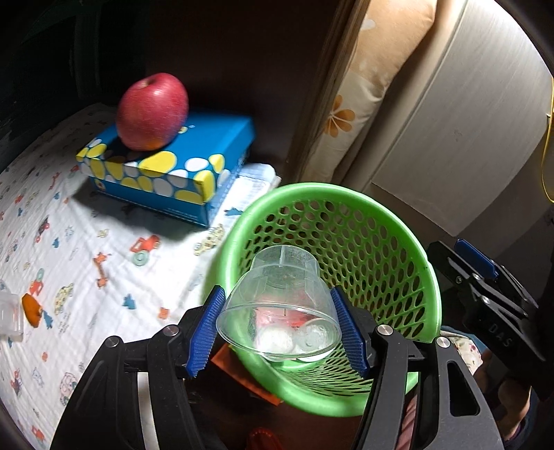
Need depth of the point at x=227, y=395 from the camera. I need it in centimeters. around 56.5 centimeters
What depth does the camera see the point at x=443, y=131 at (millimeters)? around 334 millimeters
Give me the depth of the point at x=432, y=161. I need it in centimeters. around 40.3 centimeters
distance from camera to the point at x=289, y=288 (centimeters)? around 9.0 centimeters
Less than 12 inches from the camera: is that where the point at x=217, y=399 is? no
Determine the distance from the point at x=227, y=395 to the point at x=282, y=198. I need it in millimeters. around 696 millimeters
